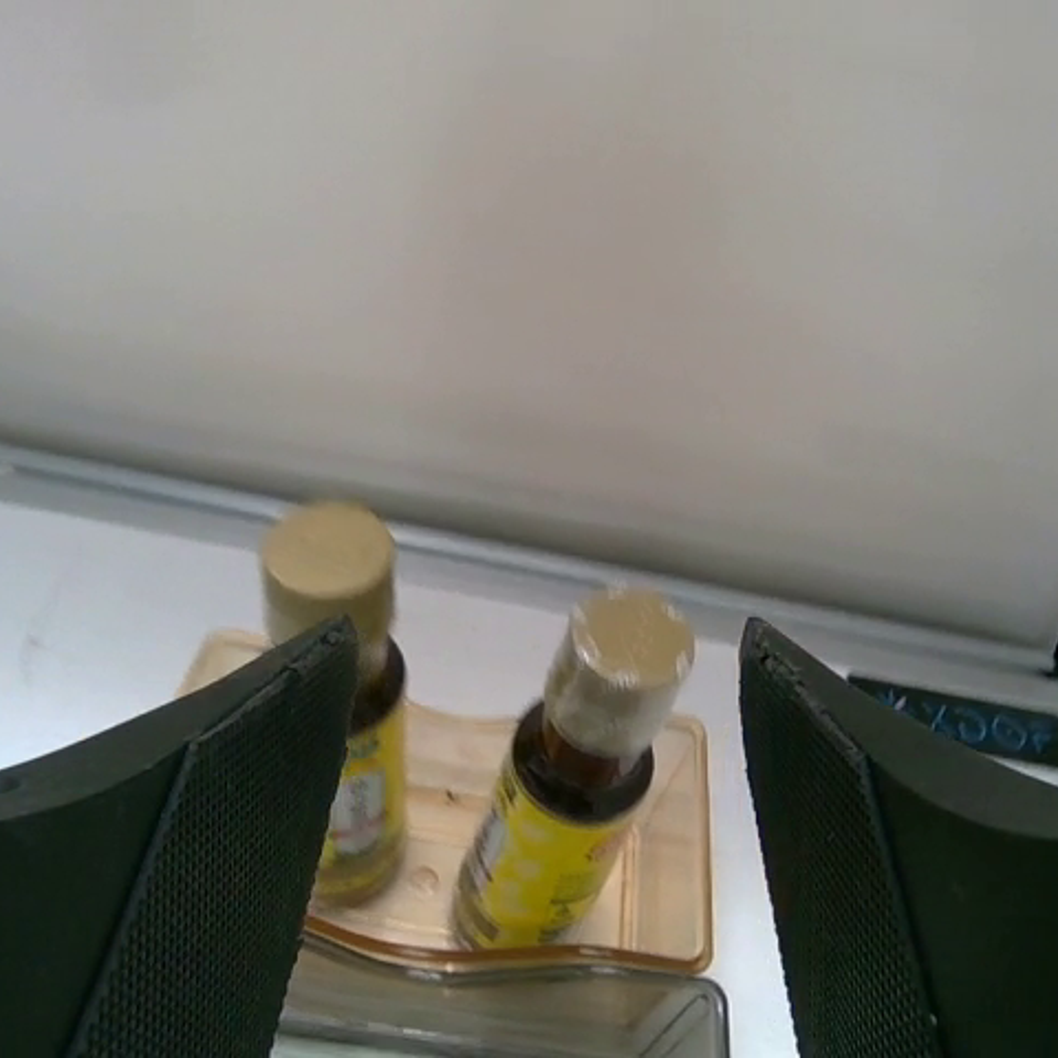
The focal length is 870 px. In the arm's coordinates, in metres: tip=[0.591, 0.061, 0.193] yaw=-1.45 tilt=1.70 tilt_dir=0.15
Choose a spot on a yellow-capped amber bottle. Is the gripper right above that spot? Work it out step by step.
Yellow-capped amber bottle: pixel (576, 772)
Going straight down, the gripper lands at: (463, 940)
Gap right in the image ≈ 0.018 m
Gap up in the image ≈ 0.012 m
Image right, in the arm's axes = (cos(yaw), sin(yaw)) = (cos(-1.45), sin(-1.45)) = (0.121, -0.993)
Image up, in the arm's axes = (-sin(yaw), cos(yaw)) = (0.993, 0.121)
Move = gap right × image right + gap up × image up = 0.018 × (0.121, -0.993) + 0.012 × (0.993, 0.121) = (0.014, -0.016) m
Target = tip + move = (0.591, 0.061) + (0.014, -0.016) = (0.605, 0.045) m
Distance to move = √(0.014² + (-0.016)²) = 0.021 m
Lined up (within 0.02 m)? 0.021 ≥ 0.02, so no
